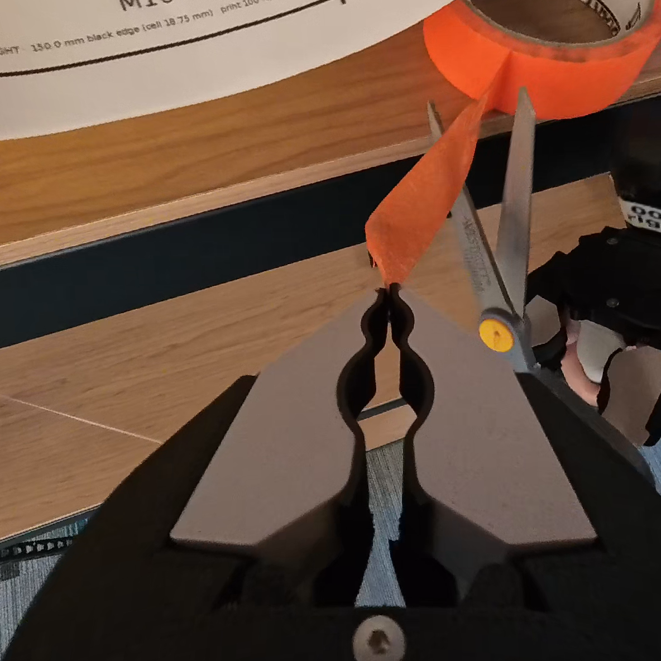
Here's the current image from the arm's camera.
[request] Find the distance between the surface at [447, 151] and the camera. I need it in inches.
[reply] Close to 5.8 inches.
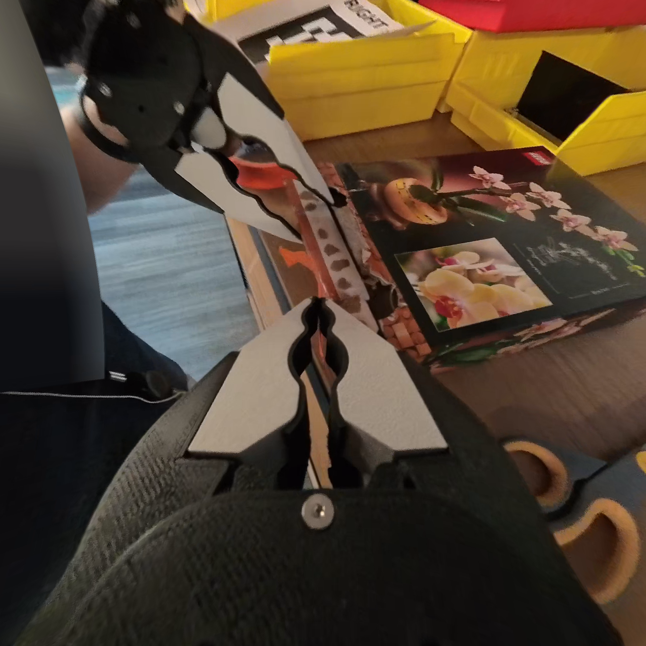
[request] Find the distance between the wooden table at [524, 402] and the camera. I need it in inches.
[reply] Close to 8.0 inches.
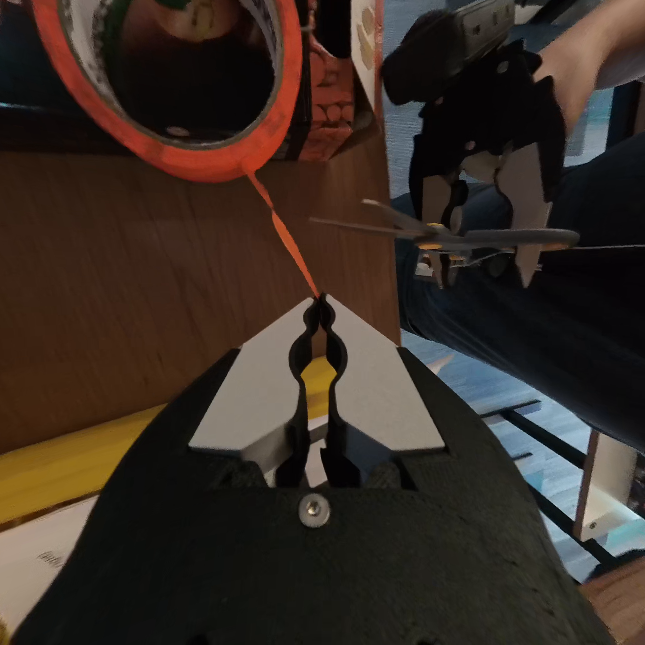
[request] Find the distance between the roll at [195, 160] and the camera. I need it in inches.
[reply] Close to 4.6 inches.
